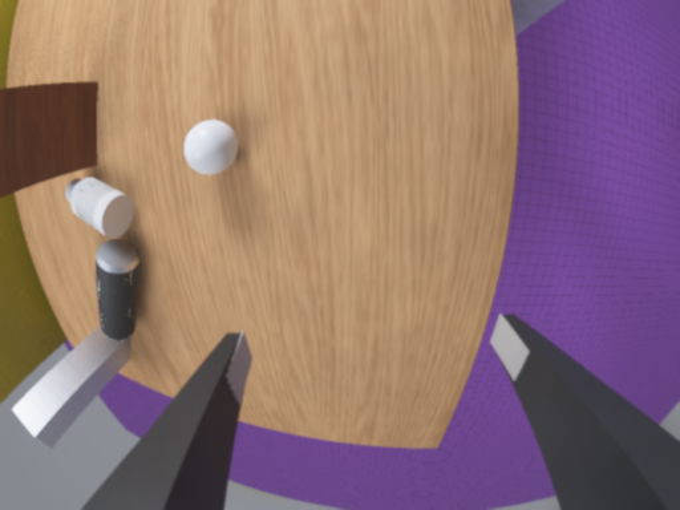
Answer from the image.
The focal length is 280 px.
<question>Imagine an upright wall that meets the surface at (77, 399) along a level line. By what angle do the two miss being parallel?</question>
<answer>0 deg.</answer>
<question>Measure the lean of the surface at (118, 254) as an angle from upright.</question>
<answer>0 deg.</answer>
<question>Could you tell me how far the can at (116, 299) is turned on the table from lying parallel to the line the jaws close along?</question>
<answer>57 deg.</answer>
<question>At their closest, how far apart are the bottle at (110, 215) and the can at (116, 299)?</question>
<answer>0.5 inches.</answer>
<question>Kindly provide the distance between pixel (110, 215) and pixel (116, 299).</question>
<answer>3.7 inches.</answer>
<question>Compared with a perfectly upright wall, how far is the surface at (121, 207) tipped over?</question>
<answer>0 deg.</answer>
